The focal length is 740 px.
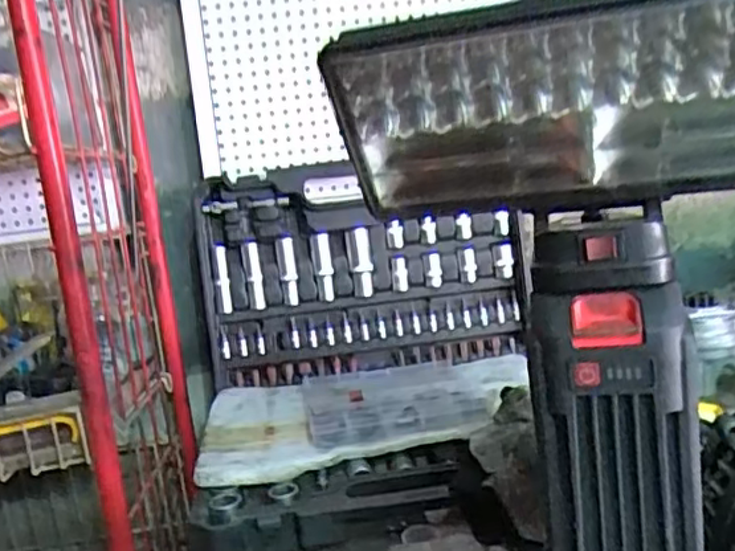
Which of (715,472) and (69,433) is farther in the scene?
(69,433)

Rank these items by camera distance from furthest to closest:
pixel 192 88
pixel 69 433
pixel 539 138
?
pixel 192 88 > pixel 69 433 > pixel 539 138

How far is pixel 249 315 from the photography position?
879mm

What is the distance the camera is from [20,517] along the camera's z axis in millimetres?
929

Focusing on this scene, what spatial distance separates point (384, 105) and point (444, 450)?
40.9 cm

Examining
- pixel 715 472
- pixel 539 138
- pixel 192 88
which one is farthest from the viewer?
pixel 192 88

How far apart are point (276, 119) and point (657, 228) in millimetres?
601

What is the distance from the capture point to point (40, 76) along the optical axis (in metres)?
0.55

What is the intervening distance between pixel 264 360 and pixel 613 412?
58.3cm

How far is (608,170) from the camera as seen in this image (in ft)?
1.14

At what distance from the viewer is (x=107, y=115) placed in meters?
0.82

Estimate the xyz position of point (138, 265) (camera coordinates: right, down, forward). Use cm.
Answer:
(-25.9, -1.1, 83.1)

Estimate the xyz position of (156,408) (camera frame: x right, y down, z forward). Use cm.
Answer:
(-25.5, 16.1, 88.8)

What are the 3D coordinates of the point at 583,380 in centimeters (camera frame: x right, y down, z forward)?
(10.1, 4.9, 34.8)

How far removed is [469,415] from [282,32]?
47.4cm

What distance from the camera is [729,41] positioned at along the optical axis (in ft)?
0.95

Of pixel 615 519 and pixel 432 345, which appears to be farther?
pixel 432 345

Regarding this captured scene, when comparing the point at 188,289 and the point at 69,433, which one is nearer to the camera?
the point at 69,433

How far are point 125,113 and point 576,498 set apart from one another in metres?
0.66

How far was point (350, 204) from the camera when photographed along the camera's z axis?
2.862 feet

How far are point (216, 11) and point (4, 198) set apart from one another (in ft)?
1.07

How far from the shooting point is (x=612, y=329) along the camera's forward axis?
346mm

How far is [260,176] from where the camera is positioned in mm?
870
